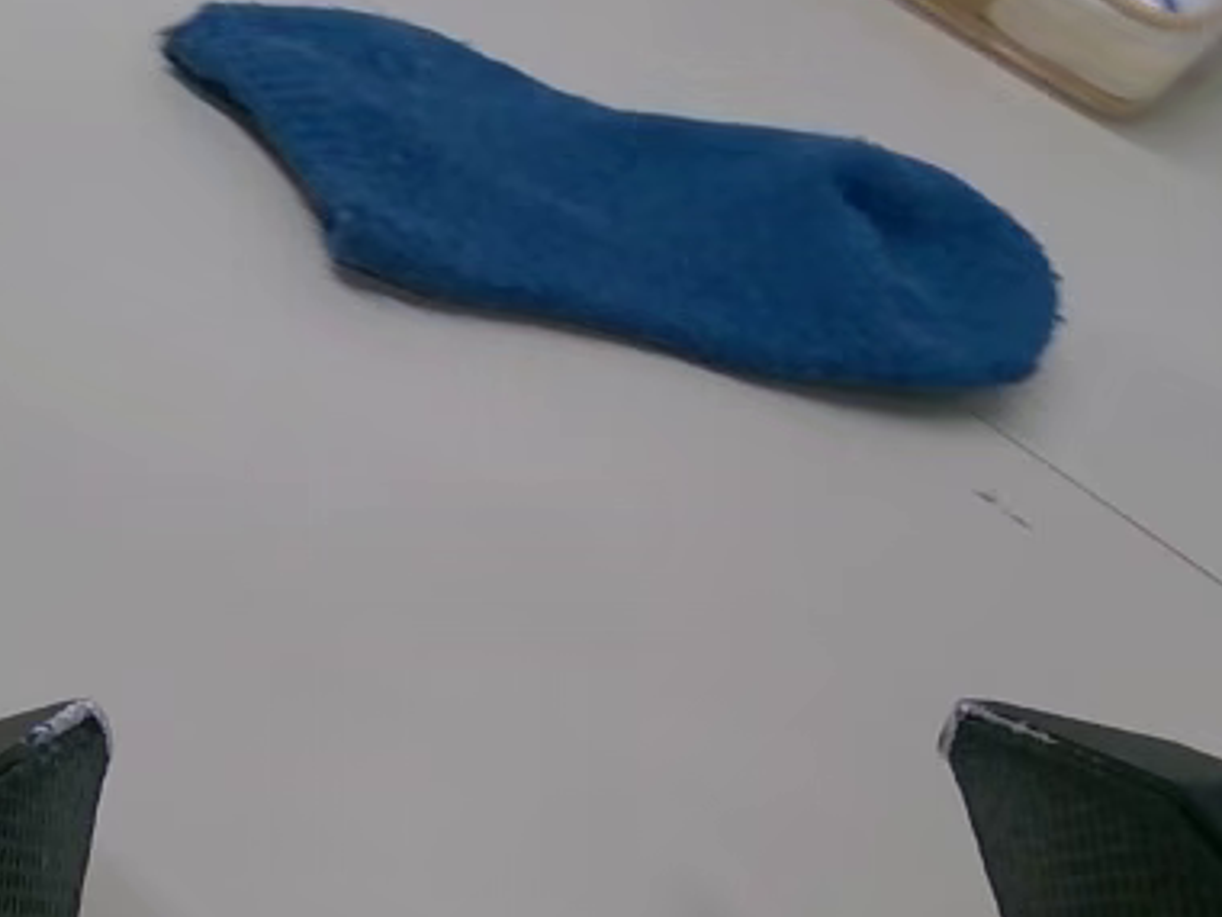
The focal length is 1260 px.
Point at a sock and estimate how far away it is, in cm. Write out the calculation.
Pixel: (786, 255)
Endpoints: (226, 111), (1054, 325)
Apparent span = sqrt((1054 - 226)^2 + (325 - 111)^2) = 855 px
Physical span ≈ 16.5 cm
Distance from the camera = focal length * physical span / apparent span = 1260 * 16.5 / 855 = 24.3 cm
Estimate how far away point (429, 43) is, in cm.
25.9
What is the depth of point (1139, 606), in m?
0.219
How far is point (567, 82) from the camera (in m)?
0.282
